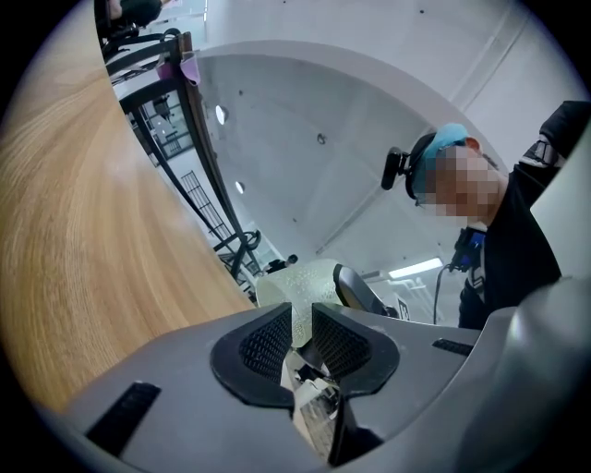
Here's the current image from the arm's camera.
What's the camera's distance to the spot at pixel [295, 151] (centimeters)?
346.8 centimeters
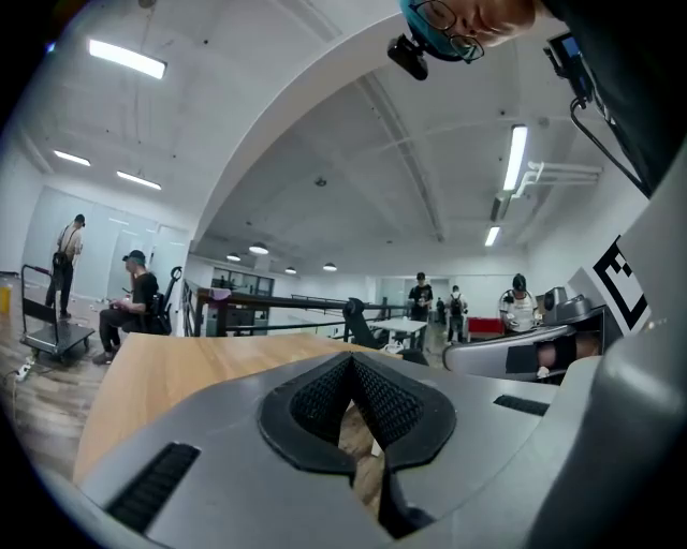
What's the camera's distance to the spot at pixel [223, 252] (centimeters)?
541.4 centimeters
